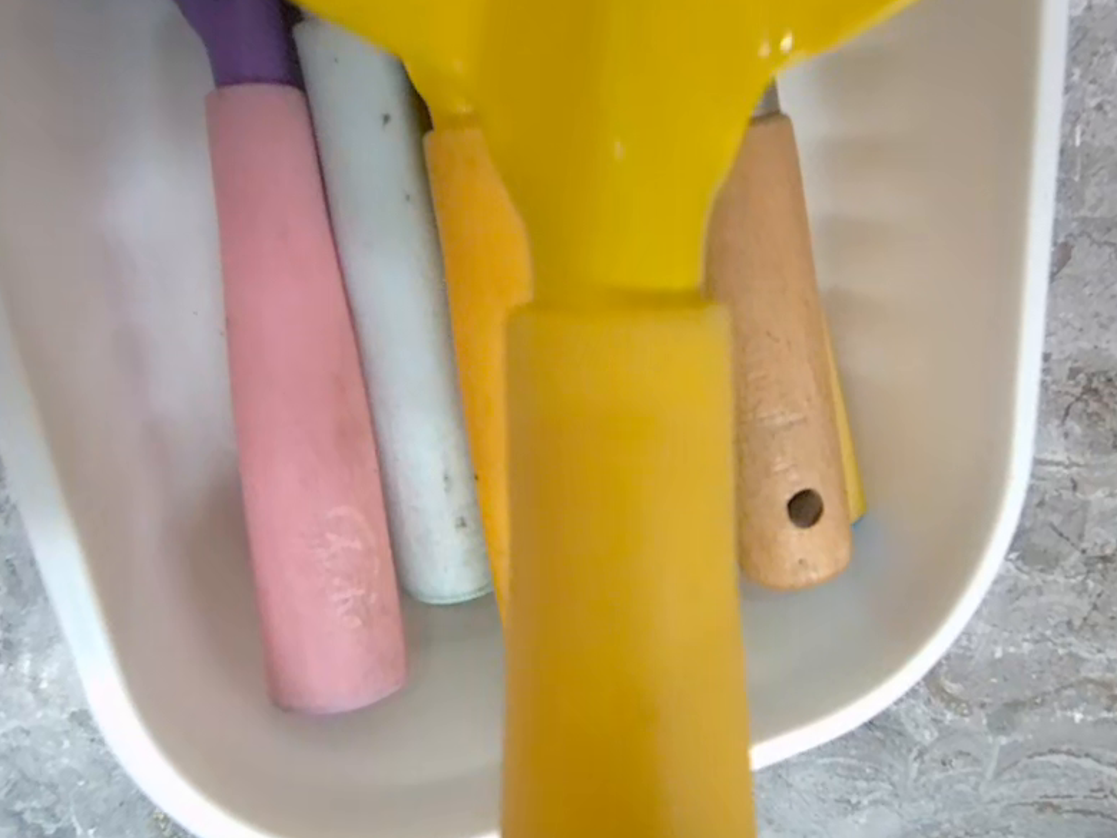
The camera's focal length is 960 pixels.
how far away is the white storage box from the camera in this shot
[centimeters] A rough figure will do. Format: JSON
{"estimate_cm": 15}
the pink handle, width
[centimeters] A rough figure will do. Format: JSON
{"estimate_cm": 2}
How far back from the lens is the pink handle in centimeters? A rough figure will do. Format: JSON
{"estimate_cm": 16}
